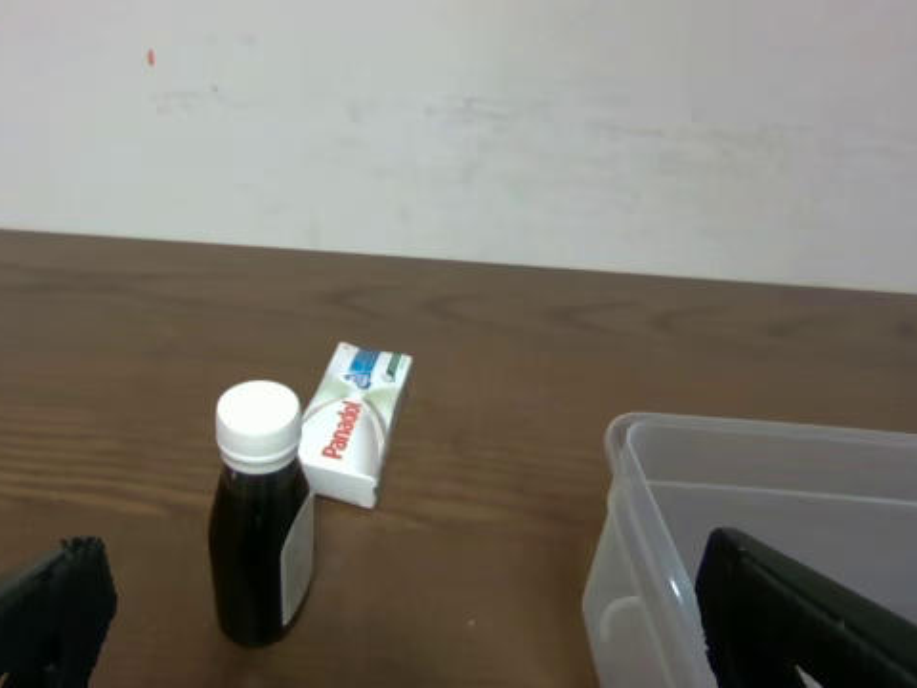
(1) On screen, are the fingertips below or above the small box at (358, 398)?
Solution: below
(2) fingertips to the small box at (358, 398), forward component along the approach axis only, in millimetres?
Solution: 246 mm
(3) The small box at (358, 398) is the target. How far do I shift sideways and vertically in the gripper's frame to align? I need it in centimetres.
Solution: left: 1.9 cm and down: 11.8 cm
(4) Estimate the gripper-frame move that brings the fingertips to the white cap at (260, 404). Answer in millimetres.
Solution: left: 46 mm, down: 44 mm and forward: 118 mm
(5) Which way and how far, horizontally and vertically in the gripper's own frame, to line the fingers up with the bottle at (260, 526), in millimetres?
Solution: left: 46 mm and down: 85 mm
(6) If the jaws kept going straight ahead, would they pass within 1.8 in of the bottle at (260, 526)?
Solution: nope
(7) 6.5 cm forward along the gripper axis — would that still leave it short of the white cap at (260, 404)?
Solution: yep
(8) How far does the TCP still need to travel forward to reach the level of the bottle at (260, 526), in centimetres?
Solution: 10.2 cm
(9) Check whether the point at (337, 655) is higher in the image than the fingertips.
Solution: nope
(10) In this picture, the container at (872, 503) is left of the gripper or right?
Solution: right
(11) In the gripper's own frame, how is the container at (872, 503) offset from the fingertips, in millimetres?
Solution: right: 210 mm, down: 107 mm and forward: 140 mm
